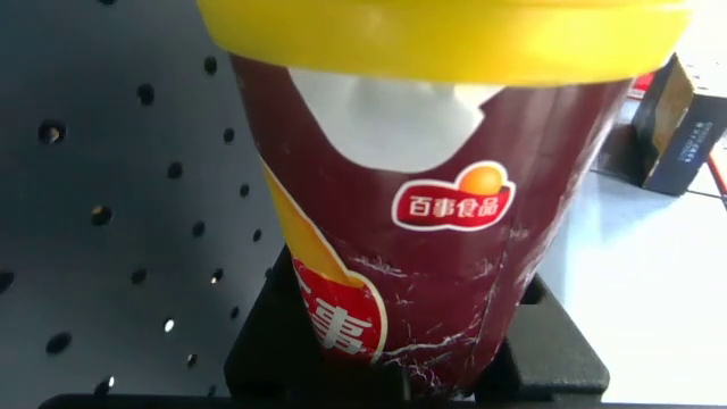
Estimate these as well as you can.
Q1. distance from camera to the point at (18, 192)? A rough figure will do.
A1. It's about 3 in away.

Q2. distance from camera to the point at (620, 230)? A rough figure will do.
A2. It's about 14 in away.

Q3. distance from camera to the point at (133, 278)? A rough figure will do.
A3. It's about 4 in away.

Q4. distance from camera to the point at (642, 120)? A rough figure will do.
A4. It's about 17 in away.

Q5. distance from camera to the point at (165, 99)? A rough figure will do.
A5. It's about 4 in away.

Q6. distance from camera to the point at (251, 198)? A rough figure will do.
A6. It's about 6 in away.

